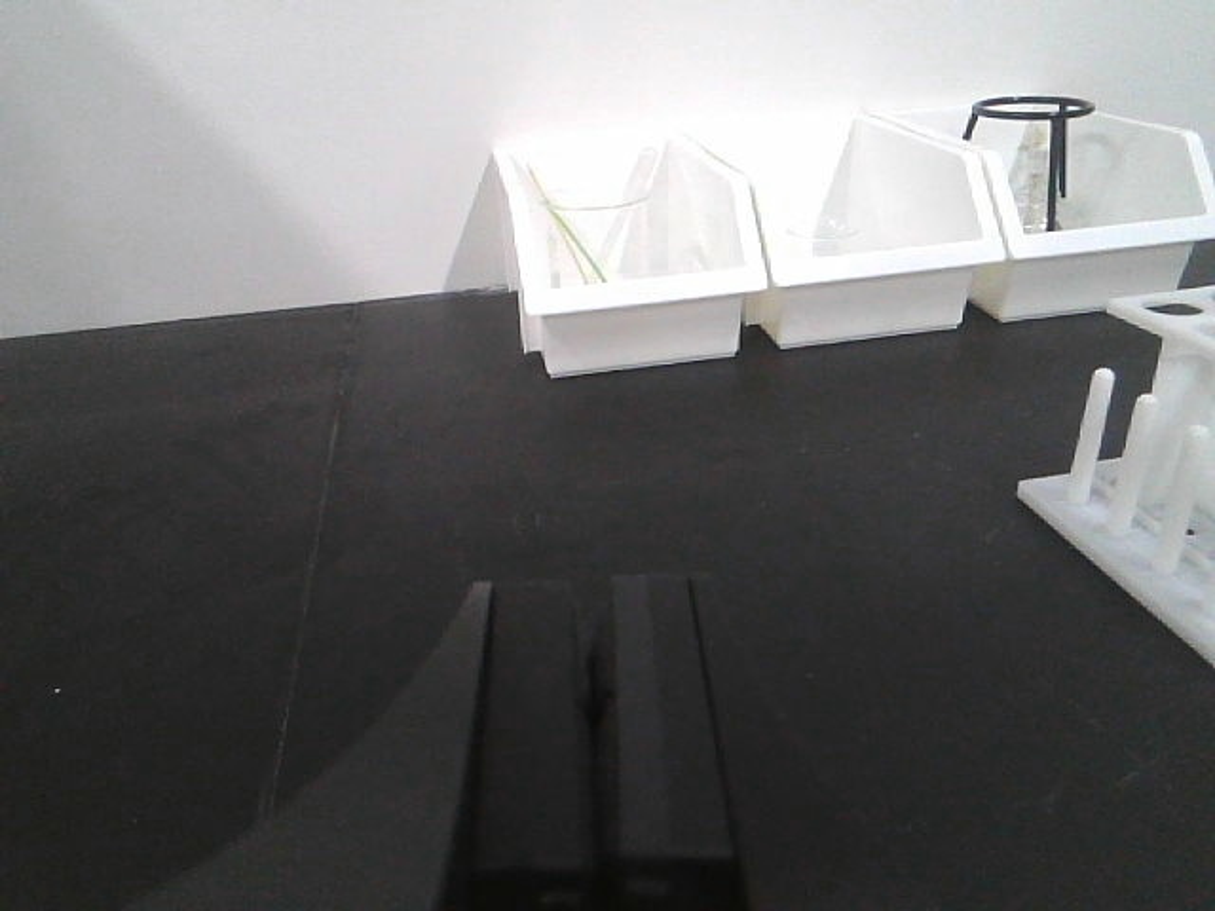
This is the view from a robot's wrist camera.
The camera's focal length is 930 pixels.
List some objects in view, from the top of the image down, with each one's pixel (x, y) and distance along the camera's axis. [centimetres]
1. black ring stand: [1058, 111]; 64.5 cm
2. white plastic bin: [1138, 200]; 68.3 cm
3. white plastic bin: [872, 228]; 74.9 cm
4. white plastic bin: [625, 251]; 78.2 cm
5. white peg rack: [1145, 517]; 40.4 cm

